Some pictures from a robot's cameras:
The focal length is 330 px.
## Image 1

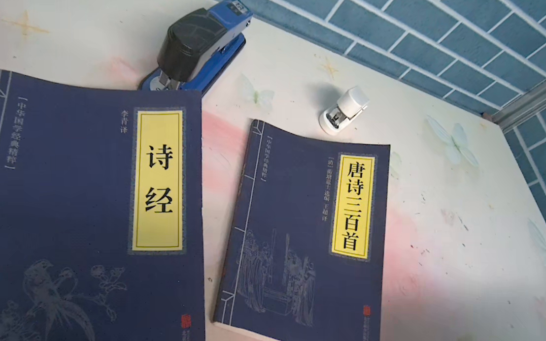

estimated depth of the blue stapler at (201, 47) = 242 mm.
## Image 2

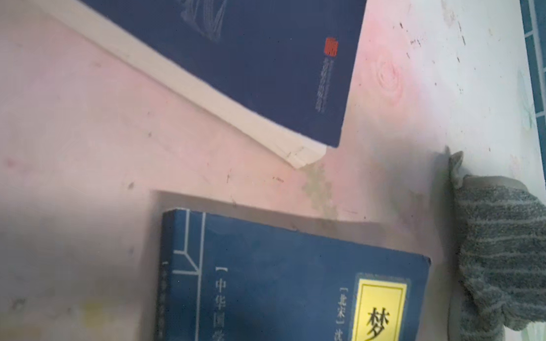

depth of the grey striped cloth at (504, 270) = 228 mm.
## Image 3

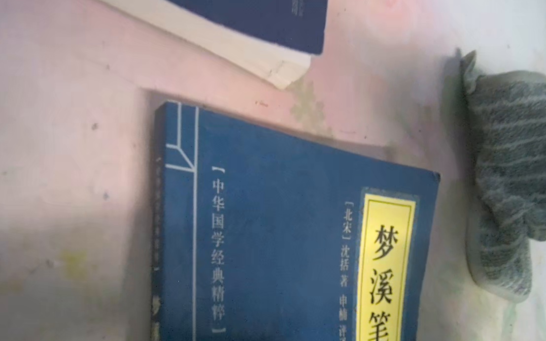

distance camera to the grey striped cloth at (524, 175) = 220 mm.
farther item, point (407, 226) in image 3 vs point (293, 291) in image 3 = Point (407, 226) in image 3.
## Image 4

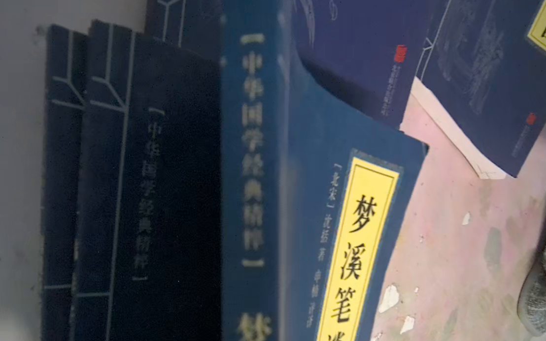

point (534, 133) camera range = 259 mm.
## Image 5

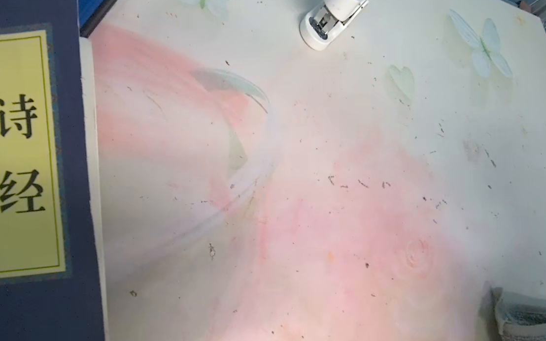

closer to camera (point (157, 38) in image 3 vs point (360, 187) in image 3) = Point (157, 38) in image 3.
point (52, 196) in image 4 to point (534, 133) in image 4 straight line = 303 mm.
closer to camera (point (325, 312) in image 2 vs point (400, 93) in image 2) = Point (325, 312) in image 2.
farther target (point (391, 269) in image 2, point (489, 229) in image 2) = Point (489, 229) in image 2.
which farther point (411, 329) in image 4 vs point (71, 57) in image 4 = Point (411, 329) in image 4.
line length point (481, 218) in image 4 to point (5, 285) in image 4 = 321 mm.
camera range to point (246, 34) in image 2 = 127 mm.
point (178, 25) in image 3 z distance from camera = 114 mm.
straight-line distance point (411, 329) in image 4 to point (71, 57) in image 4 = 259 mm.
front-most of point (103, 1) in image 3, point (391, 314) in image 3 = Point (103, 1) in image 3.
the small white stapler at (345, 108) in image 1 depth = 358 mm.
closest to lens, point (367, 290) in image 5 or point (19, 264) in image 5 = Point (19, 264) in image 5.
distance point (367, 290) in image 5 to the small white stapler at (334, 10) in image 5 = 184 mm.
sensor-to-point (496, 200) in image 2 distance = 226 mm.
